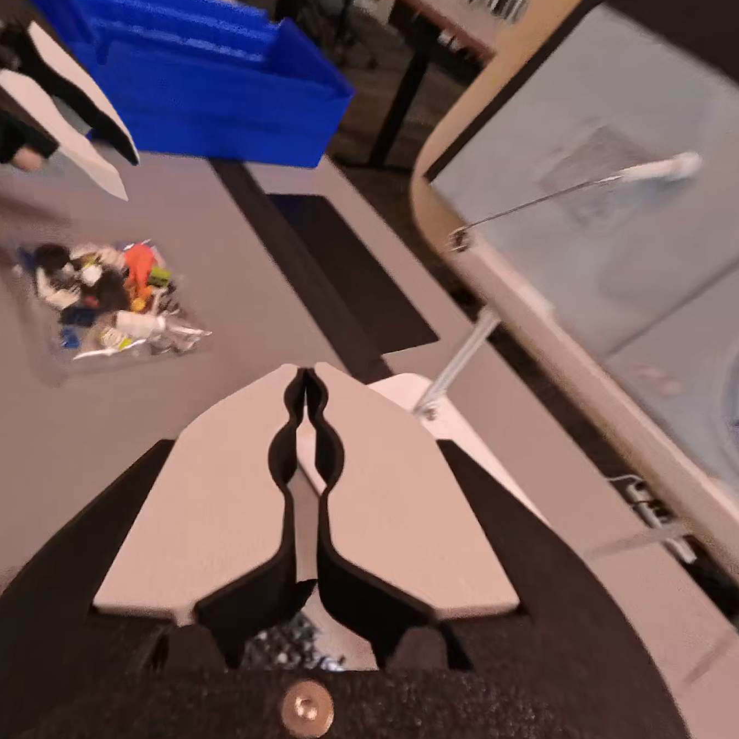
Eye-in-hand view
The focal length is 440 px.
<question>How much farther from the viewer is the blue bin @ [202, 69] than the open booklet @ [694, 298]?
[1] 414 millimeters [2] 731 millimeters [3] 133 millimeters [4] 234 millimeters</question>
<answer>4</answer>
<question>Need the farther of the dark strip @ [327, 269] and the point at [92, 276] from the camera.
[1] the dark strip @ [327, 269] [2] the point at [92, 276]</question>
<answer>1</answer>
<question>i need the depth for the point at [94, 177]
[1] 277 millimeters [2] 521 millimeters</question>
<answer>1</answer>
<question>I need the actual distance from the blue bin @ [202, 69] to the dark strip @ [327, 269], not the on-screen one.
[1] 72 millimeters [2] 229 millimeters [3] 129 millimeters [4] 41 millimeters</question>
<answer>2</answer>
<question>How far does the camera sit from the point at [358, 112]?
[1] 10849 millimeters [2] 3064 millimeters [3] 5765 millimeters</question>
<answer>2</answer>
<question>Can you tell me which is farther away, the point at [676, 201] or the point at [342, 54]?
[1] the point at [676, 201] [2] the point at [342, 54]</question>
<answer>2</answer>
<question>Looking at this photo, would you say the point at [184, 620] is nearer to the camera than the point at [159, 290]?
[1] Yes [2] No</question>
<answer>1</answer>
